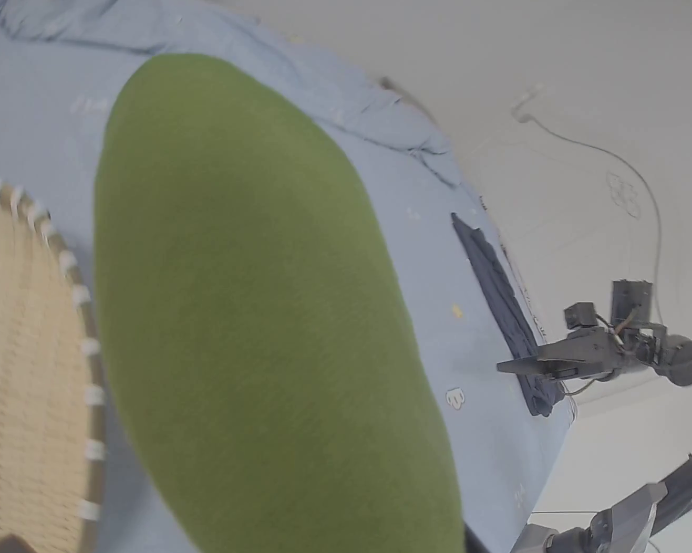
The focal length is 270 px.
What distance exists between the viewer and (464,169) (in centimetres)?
131.2

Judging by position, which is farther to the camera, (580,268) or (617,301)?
(580,268)

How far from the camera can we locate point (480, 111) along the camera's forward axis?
1298mm

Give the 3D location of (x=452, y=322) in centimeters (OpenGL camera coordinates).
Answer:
(20.0, -8.3, -48.2)

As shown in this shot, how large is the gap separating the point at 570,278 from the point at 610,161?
1.707 feet

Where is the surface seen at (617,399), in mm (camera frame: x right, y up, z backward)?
(961, -400, -600)

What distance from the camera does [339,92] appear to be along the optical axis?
600mm

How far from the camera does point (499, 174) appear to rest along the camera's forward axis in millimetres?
1143

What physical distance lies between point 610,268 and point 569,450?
697 mm

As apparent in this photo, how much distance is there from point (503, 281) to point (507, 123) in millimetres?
908

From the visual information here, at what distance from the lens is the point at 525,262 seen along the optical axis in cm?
99.6

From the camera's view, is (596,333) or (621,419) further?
(621,419)

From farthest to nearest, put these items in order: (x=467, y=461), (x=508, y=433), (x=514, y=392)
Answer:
(x=514, y=392), (x=508, y=433), (x=467, y=461)

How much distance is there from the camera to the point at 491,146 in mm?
1195

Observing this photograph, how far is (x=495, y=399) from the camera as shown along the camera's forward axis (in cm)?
44.4

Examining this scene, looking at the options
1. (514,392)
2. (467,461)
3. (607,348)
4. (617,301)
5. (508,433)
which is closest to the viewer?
(607,348)

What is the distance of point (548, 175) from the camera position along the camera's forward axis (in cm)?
95.4

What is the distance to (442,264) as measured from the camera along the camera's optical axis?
1.899ft

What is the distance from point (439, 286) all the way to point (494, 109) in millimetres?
1293

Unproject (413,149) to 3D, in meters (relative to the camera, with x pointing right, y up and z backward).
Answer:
(0.208, 0.421, -0.847)

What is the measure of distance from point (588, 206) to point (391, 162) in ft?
2.682

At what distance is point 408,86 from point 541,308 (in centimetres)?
151.1
